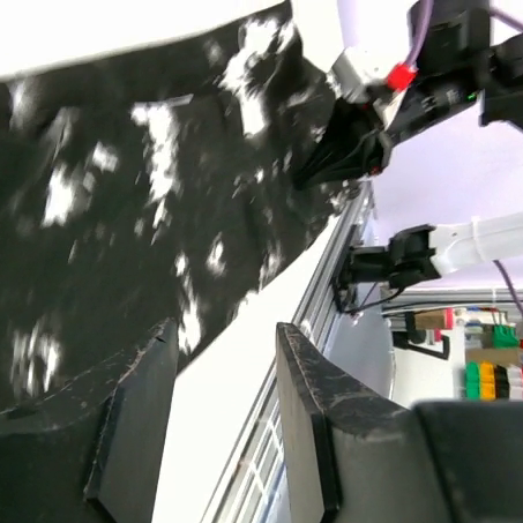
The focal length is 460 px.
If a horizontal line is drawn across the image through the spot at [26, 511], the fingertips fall above it.
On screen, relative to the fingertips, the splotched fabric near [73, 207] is higher.
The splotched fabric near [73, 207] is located 4.5 in from the end effector's fingertips.
